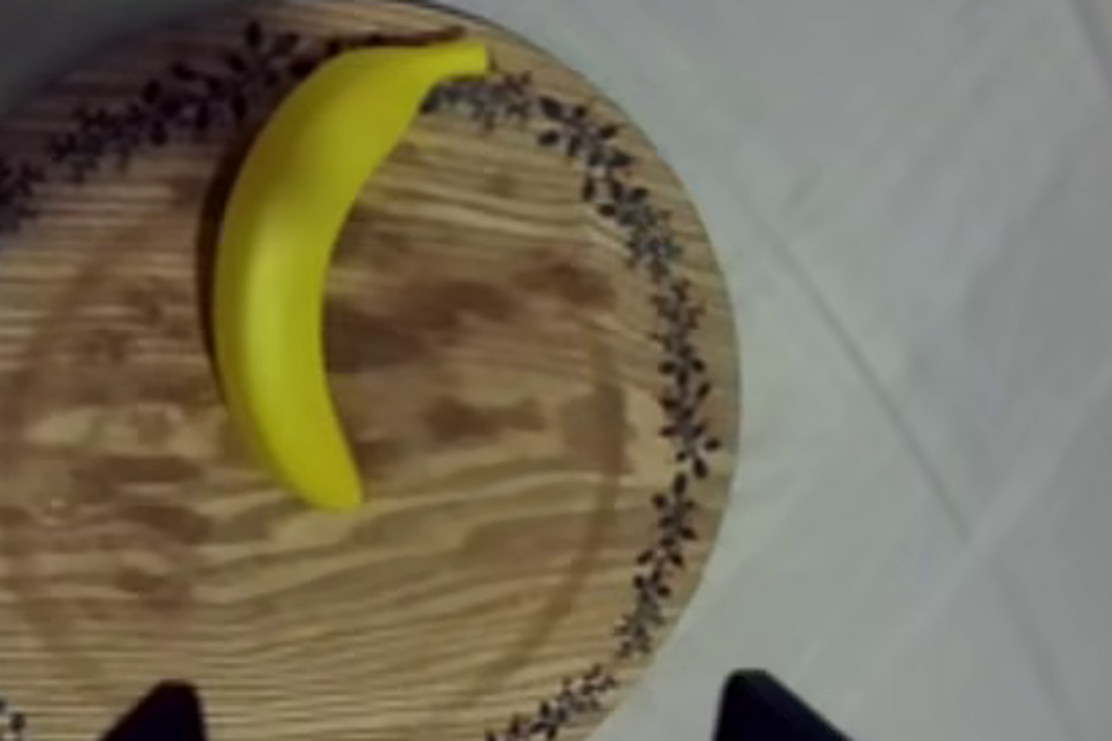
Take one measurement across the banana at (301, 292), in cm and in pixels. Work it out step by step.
Actual size ≈ 12.8 cm
Edge pixels: (254, 452), (374, 45)
Size in the image = √((374 - 254)² + (452 - 45)²) = 424 px
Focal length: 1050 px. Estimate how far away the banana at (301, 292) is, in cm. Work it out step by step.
Depth = focal length × actual size / size in the image = 1050 × 12.8 / 424 = 31.7 cm
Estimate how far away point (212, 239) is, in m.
0.315
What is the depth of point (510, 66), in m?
0.326
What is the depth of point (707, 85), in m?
0.369
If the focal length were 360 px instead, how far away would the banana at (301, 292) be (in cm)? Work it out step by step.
Depth = focal length × actual size / size in the image = 360 × 12.8 / 424 = 10.9 cm
